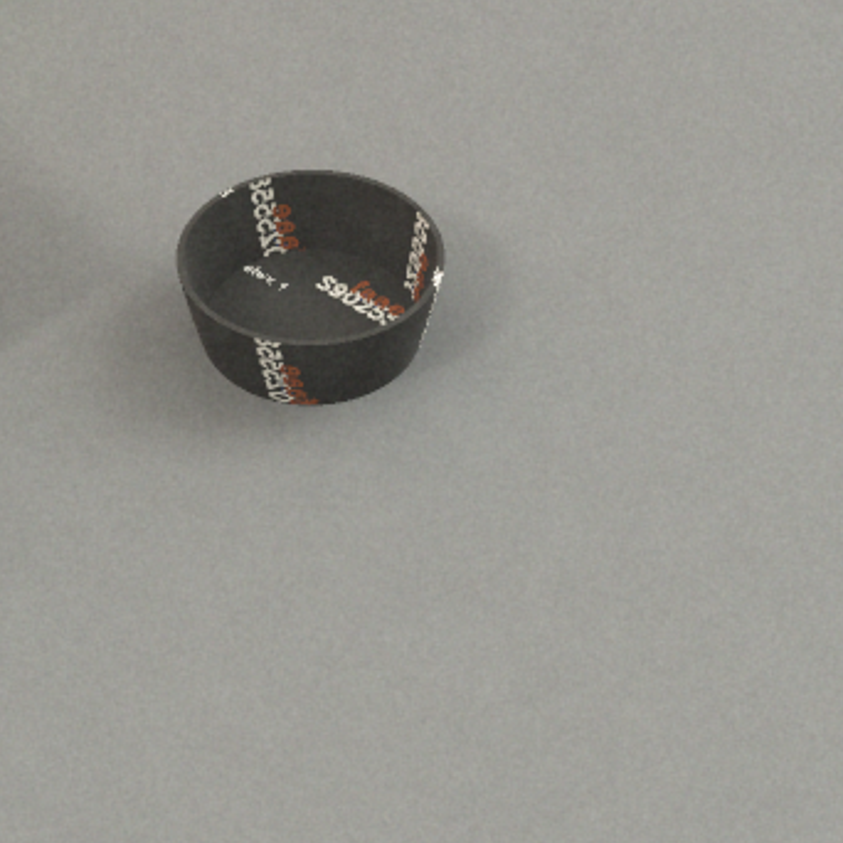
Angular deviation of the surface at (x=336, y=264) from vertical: 89°
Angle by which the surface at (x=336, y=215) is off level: 79°
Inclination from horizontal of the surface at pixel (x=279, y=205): 80°
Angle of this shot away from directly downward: 44°
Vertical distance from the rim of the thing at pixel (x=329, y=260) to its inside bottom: 1.9 cm
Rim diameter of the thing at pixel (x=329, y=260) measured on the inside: 5.4 cm
